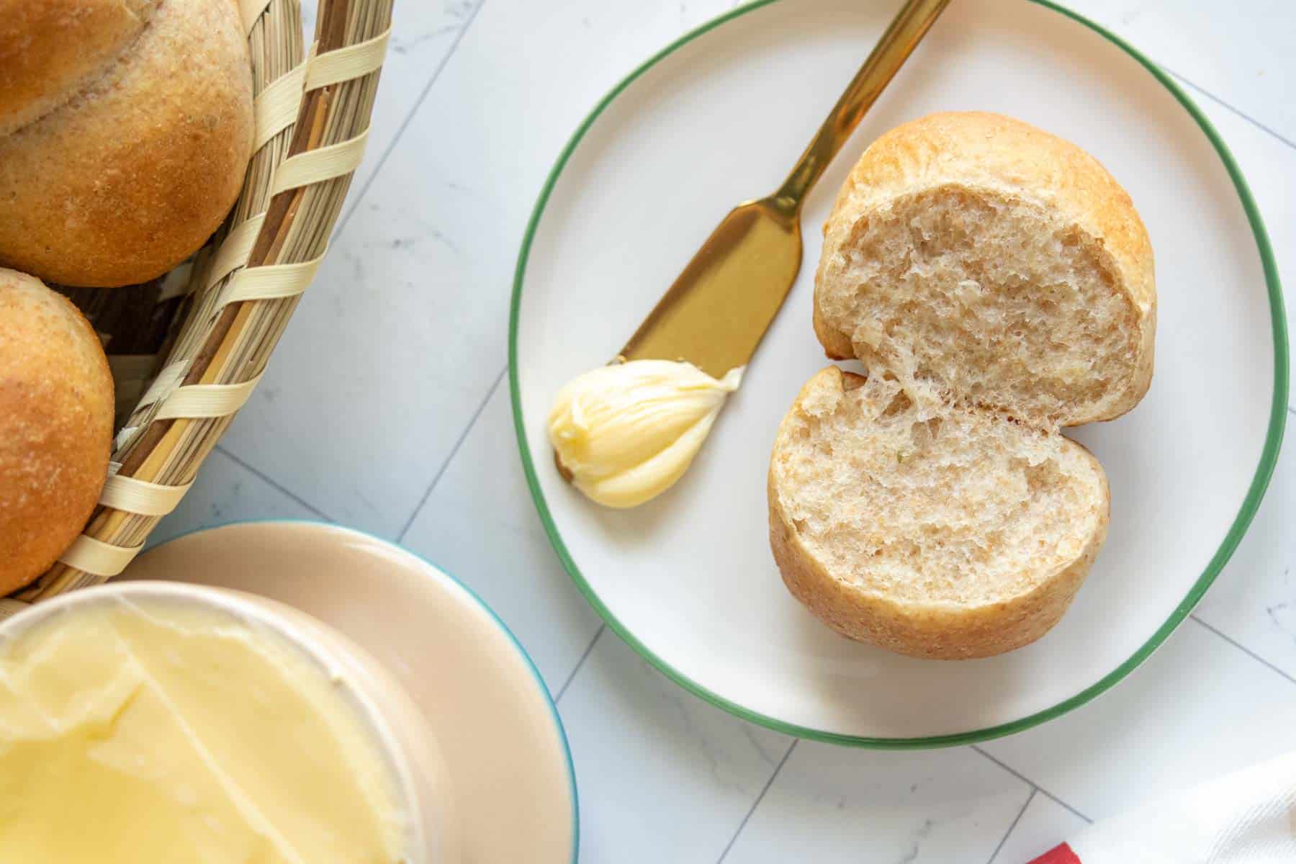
Quick sanity check: the dinner roll at pixel 991,272 more than 50 centimetres out from the camera?
Answer: no
Give me the range from the camera to the butter pat at pixel 634,425. In centimeters, please.
Answer: 37.3
Of the surface at 150,470 and the surface at 610,271, which lies nearer to the camera?
Answer: surface at 150,470
